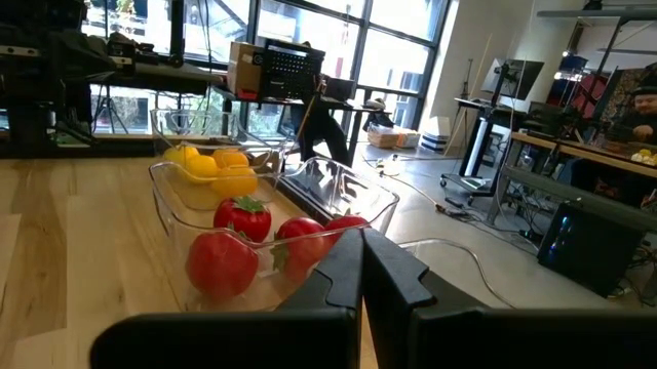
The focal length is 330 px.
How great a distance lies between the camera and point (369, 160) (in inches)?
179.80

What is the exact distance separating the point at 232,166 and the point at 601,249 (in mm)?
2748

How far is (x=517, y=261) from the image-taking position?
2548 millimetres

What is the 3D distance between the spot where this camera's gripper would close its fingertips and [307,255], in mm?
232

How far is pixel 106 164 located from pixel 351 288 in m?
0.690

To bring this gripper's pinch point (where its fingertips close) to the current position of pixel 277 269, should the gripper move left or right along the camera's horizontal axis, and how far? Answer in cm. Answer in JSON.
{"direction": "left", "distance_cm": 6.4}

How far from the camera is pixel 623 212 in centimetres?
234.4

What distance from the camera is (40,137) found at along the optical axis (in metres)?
0.571

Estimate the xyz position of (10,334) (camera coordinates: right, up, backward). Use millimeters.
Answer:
(-253, -116, -260)

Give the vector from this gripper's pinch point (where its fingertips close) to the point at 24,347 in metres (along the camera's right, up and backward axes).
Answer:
(-0.246, -0.105, -0.143)

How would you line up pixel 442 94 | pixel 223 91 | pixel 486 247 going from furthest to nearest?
1. pixel 442 94
2. pixel 486 247
3. pixel 223 91

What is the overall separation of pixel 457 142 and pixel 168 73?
5.736 m

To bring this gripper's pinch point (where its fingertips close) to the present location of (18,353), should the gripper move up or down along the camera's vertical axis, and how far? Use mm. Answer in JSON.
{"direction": "down", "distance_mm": 106}

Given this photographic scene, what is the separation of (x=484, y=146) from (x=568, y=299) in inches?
96.48

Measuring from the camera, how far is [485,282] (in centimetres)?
212.0

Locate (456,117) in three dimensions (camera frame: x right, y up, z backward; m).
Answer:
(2.215, 1.240, -6.015)

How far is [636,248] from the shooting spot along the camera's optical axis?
219.6 cm

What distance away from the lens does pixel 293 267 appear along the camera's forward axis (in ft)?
1.081

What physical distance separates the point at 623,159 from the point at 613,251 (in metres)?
0.637

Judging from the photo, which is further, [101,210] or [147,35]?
[147,35]

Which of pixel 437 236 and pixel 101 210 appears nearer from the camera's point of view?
pixel 101 210

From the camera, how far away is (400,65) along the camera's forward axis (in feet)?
17.327

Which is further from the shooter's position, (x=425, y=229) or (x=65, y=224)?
(x=425, y=229)

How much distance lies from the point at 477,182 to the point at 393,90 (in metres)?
2.218

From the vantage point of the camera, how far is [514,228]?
10.521 ft

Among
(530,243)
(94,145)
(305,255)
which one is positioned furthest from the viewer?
(530,243)

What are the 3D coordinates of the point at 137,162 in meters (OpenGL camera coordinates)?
(-0.380, 0.046, -0.642)
